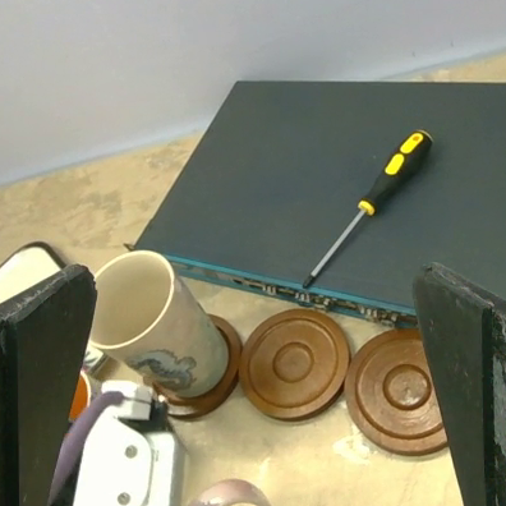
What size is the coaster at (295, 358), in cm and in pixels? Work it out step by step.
Real size ≈ 10.6 cm
Edge pixels: (280, 418), (308, 310)
Size in the image = √((308 − 280)² + (418 − 310)²) = 112 px
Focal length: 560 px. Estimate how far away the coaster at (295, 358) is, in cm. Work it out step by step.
Depth = focal length × real size ÷ size in the image = 560 × 10.6 ÷ 112 = 53.0 cm
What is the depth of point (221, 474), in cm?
49.6
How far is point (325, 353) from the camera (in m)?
0.520
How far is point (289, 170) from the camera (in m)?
0.634
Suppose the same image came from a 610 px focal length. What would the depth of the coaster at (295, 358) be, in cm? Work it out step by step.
Depth = focal length × real size ÷ size in the image = 610 × 10.6 ÷ 112 = 57.7 cm
